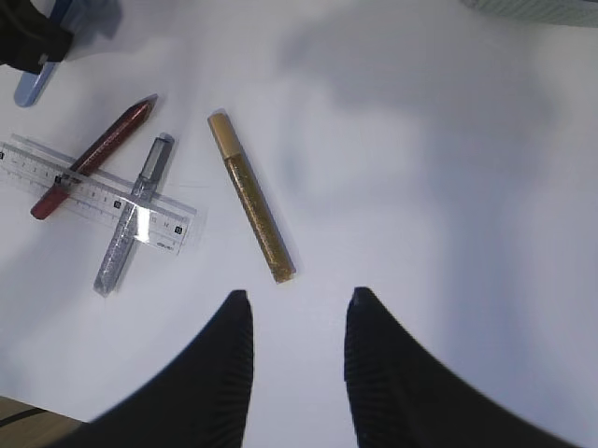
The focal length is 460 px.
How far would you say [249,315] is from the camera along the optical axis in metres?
0.104

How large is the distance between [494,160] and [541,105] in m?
0.044

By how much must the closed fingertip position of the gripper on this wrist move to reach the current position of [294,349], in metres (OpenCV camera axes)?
(-0.003, 0.082, 0.222)

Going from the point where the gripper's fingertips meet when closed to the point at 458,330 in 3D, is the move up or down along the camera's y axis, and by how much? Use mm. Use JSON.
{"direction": "down", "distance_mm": 62}

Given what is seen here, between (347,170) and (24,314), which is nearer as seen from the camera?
(347,170)

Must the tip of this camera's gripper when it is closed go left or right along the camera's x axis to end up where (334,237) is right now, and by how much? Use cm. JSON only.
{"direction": "right", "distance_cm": 2.5}

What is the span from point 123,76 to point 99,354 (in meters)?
0.220

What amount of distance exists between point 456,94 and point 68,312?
338mm

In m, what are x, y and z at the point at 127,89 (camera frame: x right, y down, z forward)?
(-0.129, -0.087, 0.344)

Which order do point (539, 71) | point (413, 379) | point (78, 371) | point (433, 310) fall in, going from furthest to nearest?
point (78, 371)
point (433, 310)
point (539, 71)
point (413, 379)

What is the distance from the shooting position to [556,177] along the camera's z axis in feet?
0.985

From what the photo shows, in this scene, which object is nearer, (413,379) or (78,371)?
(413,379)

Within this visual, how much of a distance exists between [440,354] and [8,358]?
350 millimetres

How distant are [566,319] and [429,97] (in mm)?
174

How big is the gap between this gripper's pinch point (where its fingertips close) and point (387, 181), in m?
0.211

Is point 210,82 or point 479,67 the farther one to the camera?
point 210,82

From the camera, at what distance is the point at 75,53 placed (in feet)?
1.140

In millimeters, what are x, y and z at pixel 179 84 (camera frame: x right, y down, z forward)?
(-88, -89, 336)

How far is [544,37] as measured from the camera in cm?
29.3

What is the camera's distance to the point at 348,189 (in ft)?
1.063

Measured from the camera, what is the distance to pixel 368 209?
32.3 centimetres

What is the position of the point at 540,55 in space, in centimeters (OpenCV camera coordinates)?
(15.3, -9.6, 29.4)

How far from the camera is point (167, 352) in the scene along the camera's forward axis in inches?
14.22

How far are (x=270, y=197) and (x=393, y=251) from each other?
0.316ft

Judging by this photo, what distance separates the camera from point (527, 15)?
281 mm

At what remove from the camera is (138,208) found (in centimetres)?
33.8

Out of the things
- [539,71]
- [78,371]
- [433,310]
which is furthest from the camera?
[78,371]
